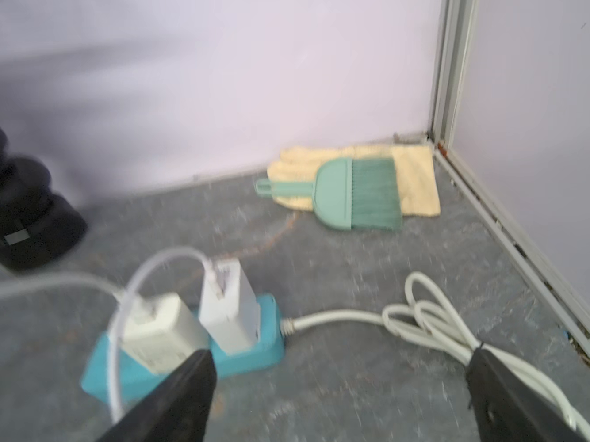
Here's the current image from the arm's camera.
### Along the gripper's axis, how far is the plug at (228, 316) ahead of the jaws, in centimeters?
The plug at (228, 316) is 9.7 centimeters ahead.

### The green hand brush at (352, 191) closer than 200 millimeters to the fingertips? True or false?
false

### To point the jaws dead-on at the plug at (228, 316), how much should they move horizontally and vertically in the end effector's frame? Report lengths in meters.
The sideways and vertical offset from the gripper's axis to the plug at (228, 316) is 0.080 meters left and 0.079 meters down.

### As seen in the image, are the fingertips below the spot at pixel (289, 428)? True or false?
False.

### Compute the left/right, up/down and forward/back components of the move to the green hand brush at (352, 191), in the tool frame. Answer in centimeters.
Shift 1.9 centimeters right, 7.8 centimeters down and 30.1 centimeters forward.

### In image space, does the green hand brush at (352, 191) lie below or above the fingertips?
In the frame, the green hand brush at (352, 191) is above the fingertips.

